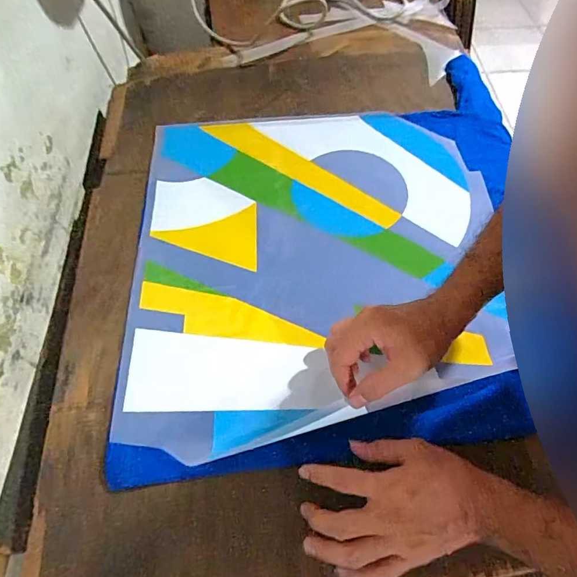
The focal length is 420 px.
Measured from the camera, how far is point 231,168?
639 mm

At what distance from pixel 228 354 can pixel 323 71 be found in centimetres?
54.4

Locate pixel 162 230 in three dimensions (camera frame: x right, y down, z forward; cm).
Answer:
(-16.0, -7.5, 59.0)

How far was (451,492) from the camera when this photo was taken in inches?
13.29

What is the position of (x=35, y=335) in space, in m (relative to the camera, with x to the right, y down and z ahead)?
(-0.305, 0.060, 0.564)

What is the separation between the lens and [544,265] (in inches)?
18.26

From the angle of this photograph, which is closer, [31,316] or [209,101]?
[31,316]

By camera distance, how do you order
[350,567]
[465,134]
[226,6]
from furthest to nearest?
[226,6] > [465,134] > [350,567]

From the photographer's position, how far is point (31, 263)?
570mm

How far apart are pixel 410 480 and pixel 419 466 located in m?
0.01

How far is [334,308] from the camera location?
19.61 inches

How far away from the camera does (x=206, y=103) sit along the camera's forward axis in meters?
0.72

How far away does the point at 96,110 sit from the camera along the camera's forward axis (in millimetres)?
786

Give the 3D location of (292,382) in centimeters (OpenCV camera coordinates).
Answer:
(0.8, 10.3, 45.8)

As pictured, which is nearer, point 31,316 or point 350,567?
point 350,567

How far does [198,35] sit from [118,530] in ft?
3.81

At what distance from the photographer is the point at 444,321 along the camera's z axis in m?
0.36

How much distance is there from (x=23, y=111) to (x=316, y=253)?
413 mm

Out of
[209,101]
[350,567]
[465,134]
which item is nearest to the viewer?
[350,567]

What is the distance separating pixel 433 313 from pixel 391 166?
1.024 feet

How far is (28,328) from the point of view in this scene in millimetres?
554

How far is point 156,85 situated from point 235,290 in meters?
0.43

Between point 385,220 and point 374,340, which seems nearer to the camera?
point 374,340
